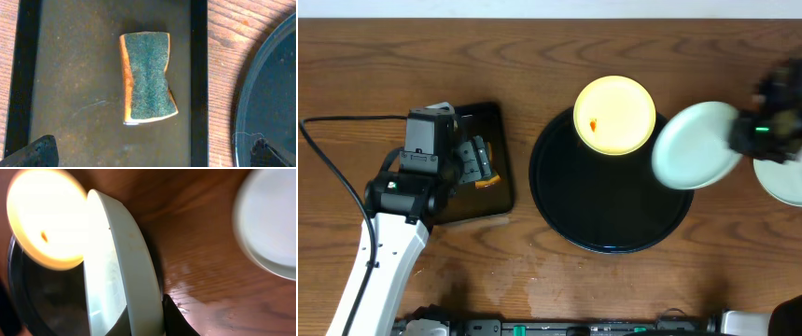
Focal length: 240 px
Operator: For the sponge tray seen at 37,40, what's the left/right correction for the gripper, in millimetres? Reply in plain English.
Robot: 128 mm left, roughly.
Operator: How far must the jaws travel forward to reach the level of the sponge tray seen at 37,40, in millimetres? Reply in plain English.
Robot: I'd say 176 mm.
